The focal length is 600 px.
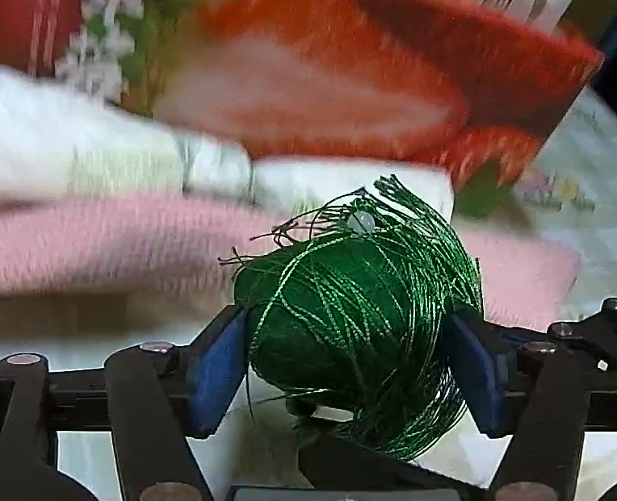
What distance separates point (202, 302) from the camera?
0.838ft

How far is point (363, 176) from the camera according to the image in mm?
301

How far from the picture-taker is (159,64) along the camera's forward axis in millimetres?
259

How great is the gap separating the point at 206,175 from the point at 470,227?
176 mm

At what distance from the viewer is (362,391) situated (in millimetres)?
148

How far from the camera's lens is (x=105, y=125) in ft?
0.778

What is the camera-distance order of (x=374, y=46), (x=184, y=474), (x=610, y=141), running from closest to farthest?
(x=184, y=474), (x=374, y=46), (x=610, y=141)

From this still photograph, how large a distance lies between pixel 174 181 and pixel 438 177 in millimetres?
140

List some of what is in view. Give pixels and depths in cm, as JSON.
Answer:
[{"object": "strawberry-print box", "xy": [279, 60], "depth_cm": 26.5}, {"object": "folded white cloth", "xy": [69, 149], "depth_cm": 21.9}, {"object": "pink cloth", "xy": [102, 246], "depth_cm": 20.9}]

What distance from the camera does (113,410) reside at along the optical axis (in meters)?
0.084

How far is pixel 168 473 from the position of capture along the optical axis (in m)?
0.069

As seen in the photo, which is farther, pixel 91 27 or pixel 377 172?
pixel 377 172

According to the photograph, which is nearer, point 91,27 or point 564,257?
point 91,27

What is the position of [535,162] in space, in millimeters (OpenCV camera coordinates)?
(180, -67, 451)

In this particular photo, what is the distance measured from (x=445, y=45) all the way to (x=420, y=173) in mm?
72

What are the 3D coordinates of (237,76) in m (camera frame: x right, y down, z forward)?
(-0.034, -0.080, 0.269)

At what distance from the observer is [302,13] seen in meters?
0.247

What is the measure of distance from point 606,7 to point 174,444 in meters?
0.883
